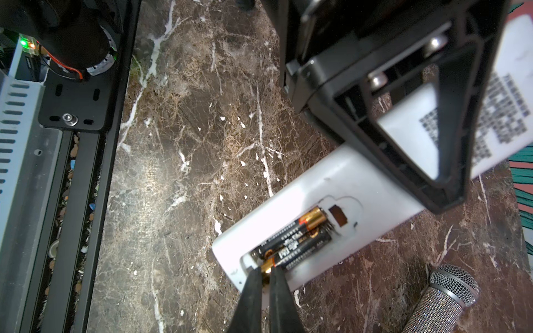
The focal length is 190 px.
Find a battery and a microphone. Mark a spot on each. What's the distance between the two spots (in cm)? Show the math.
Battery: at (313, 217), depth ≈ 9.4 cm
Microphone: at (452, 292), depth ≈ 25.9 cm
Offset across the image ≈ 27.3 cm
Depth offset = 25.9 - 9.4 = 16.5 cm
Straight-line distance = sqrt(offset across the image^2 + depth offset^2) = sqrt(27.3^2 + 16.5^2) = 31.9 cm
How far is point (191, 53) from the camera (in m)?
0.28
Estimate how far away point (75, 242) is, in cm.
21.6
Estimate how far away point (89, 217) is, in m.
0.23
